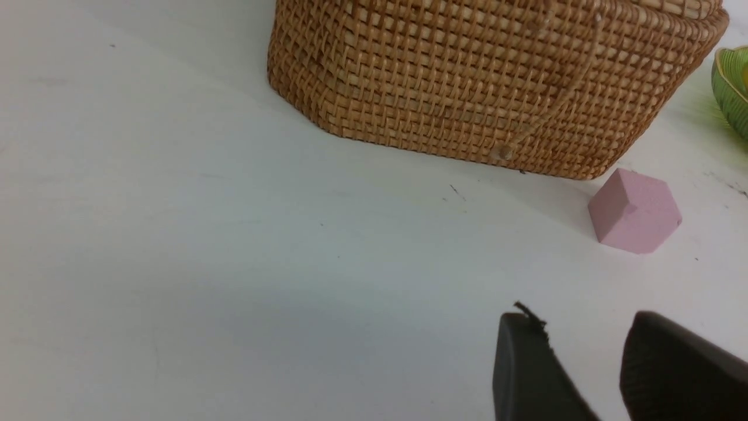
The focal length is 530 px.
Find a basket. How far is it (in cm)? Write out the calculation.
Location: (479, 82)
Endpoints: (274, 90), (675, 90)
Apparent span = 675 − 274 = 401 px
Actual span ≈ 24.6 cm
Depth = focal length × actual span / apparent span = 530 × 24.6 / 401 = 32.5 cm
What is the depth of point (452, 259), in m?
0.281
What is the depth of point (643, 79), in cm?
31.1
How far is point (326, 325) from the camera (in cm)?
23.1
